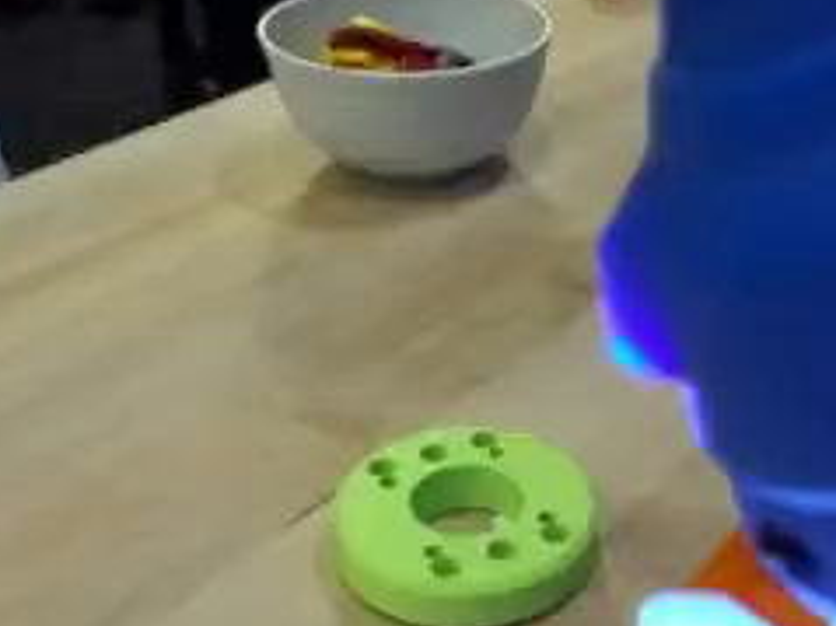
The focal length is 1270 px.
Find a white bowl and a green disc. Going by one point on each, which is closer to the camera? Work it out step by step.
White bowl: at (397, 120), depth ≈ 62.1 cm
Green disc: at (466, 501), depth ≈ 44.7 cm
Compare the depths: 44.7 < 62.1
Closer to the camera: green disc
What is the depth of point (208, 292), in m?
0.58
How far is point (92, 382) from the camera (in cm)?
51.6
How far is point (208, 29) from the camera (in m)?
2.87
